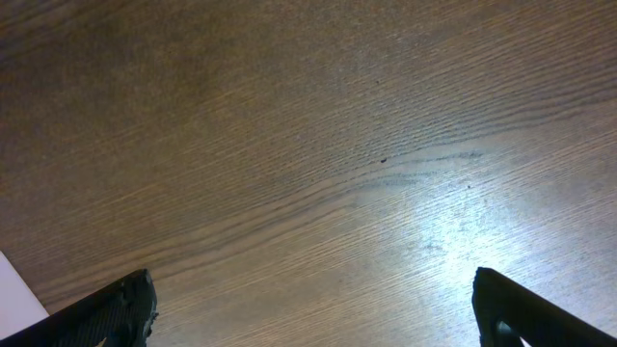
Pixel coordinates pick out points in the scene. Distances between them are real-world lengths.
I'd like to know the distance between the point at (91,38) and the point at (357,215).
20.0 centimetres

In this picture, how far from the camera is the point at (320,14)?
18.6 centimetres

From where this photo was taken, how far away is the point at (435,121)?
21.1 centimetres

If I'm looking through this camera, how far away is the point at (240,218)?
21.9 centimetres

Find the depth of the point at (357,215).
22.5 centimetres

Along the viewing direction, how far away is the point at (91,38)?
18.0 centimetres

